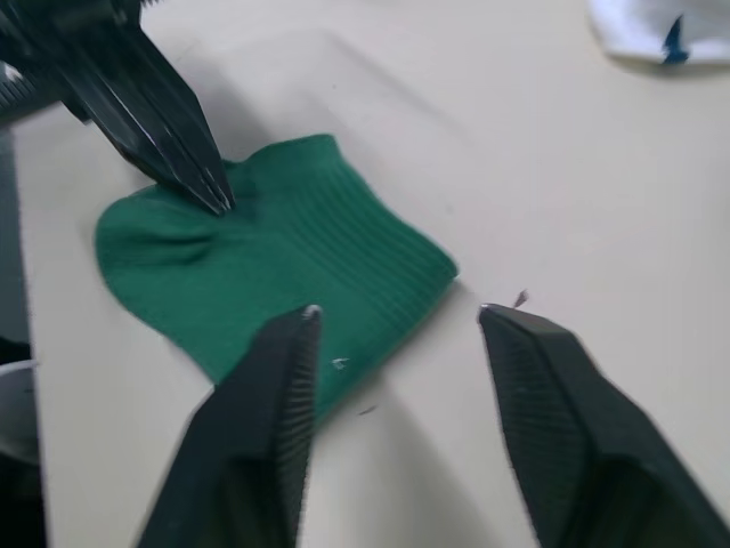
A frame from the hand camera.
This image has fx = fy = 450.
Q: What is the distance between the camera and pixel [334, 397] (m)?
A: 0.134 metres
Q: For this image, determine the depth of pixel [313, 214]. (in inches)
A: 6.5 inches
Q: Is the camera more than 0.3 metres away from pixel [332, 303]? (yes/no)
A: no
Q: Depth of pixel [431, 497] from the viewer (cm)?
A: 11.8 centimetres
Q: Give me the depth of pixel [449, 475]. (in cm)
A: 12.1 centimetres
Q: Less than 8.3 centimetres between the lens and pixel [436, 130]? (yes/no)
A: no
